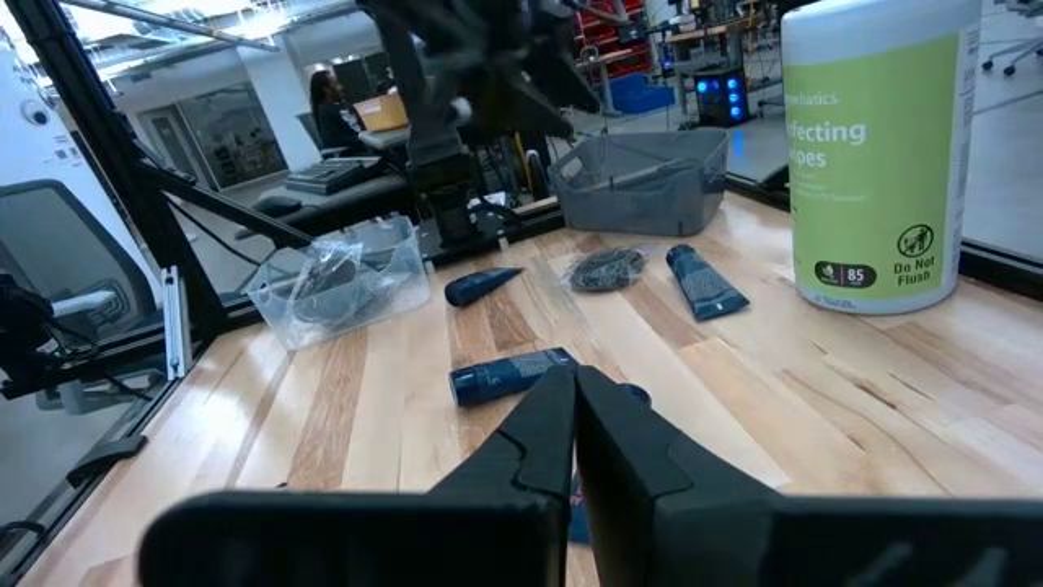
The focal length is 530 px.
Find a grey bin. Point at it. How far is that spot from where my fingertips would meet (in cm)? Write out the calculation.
Where the fingertips would meet: pixel (574, 385), depth ≈ 10.9 cm
Grey bin: pixel (639, 181), depth ≈ 64.9 cm
Forward = object depth - fingertip depth = 64.9 - 10.9 = 54.0 cm
Right of the fingertips ≈ 13.2 cm
Down from the fingertips ≈ -15.8 cm
Total distance = √(forward² + right² + down²) = √(54.0² + 13.2² + (-15.8)²) = 57.8 cm
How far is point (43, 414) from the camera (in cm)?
72.4
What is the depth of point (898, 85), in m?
0.318
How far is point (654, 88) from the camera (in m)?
5.304
